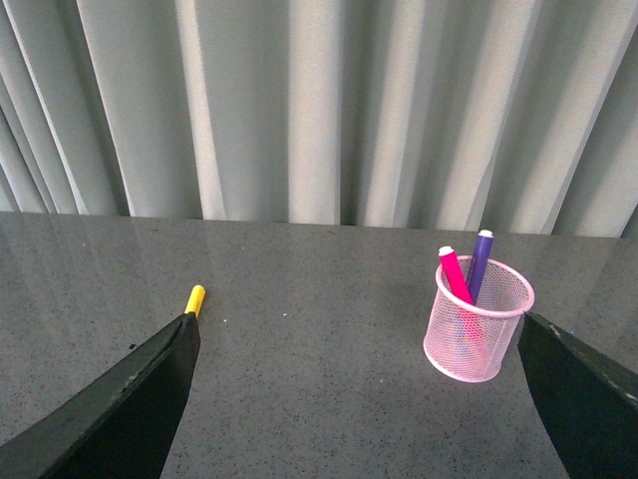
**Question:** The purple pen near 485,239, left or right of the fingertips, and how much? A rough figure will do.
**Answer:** Right by 14 centimetres

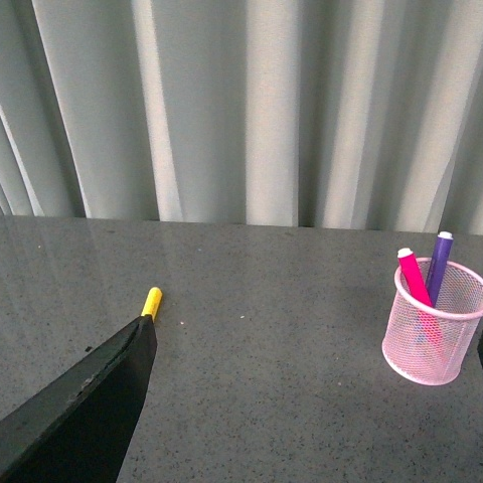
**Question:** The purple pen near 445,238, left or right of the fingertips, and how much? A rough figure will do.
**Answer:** Right by 14 centimetres

